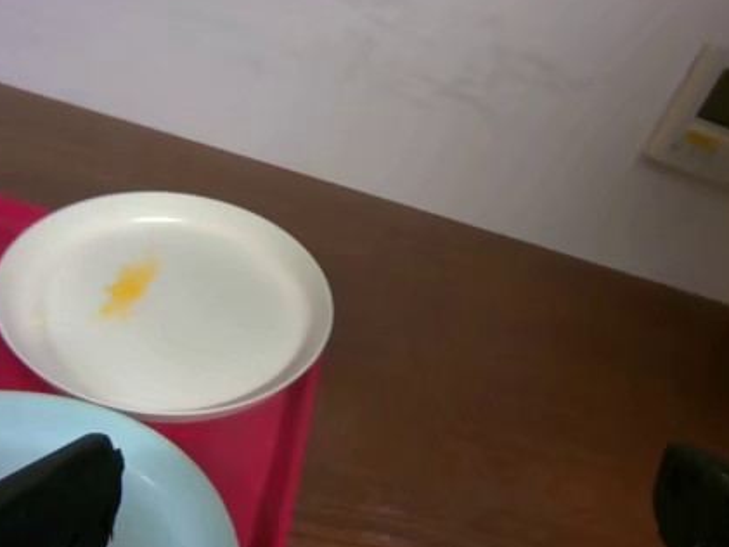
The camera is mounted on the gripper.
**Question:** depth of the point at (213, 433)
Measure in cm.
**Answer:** 29.2 cm

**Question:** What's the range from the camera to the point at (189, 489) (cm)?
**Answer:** 24.4 cm

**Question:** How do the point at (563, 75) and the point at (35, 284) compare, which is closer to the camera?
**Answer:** The point at (35, 284)

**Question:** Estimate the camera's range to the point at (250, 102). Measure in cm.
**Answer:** 57.7 cm

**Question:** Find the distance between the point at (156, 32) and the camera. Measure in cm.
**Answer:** 54.2 cm

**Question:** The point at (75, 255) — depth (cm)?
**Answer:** 35.0 cm

